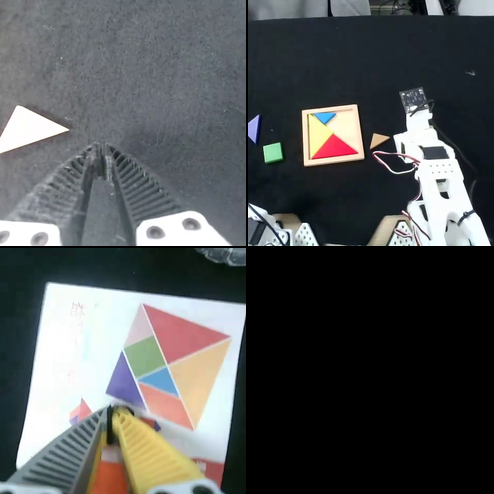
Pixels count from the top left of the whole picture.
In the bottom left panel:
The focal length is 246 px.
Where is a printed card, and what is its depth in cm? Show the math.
Position in the image: (64, 356)
Opposite edges: (32, 375), (233, 397)
Size in pixels = √((233 - 32)² + (397 - 375)²) = 202 px
Physical size ≈ 12.1 cm
Distance = focal length × physical size / size in pixels = 246 × 12.1 / 202 = 14.7 cm
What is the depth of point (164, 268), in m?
0.142
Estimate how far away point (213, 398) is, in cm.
14.0
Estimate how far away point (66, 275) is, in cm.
15.0
